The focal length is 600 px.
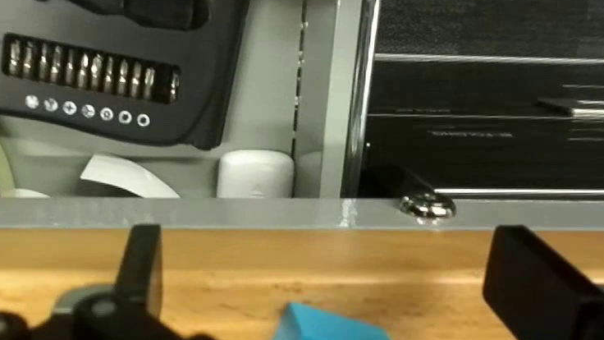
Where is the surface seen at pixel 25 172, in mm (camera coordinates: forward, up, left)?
(339, -1, 163)

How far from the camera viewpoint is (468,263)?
0.21m

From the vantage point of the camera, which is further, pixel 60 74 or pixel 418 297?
pixel 60 74

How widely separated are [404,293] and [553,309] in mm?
63

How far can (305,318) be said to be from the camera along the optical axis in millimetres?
182

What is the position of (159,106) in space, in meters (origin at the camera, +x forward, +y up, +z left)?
(0.329, 0.035, 0.079)

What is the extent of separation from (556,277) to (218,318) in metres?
0.10

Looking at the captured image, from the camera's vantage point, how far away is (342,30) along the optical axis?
315 mm

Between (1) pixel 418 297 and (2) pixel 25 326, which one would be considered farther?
(1) pixel 418 297

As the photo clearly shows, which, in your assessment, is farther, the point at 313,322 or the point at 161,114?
the point at 161,114

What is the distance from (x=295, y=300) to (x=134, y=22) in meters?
0.20

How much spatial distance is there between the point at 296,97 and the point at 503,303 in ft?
0.75

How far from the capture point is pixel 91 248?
0.622 feet

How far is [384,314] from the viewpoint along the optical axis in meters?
0.20

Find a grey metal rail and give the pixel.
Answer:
[199, 212]

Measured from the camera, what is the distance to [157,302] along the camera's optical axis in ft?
0.45

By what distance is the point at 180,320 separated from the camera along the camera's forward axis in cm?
18.4

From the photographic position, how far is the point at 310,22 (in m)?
0.35
